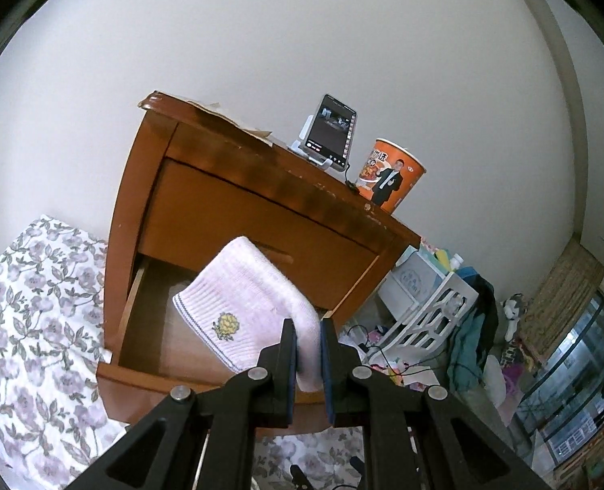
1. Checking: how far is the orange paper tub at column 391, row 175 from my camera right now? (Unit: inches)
15.3 in.
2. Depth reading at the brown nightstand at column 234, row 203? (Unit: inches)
12.5 in.
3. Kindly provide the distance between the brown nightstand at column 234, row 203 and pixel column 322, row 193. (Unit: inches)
4.7 in.
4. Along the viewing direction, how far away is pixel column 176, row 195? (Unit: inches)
11.2 in.
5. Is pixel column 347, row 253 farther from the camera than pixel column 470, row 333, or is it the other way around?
Pixel column 470, row 333.
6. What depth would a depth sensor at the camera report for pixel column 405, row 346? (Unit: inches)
35.3 in.
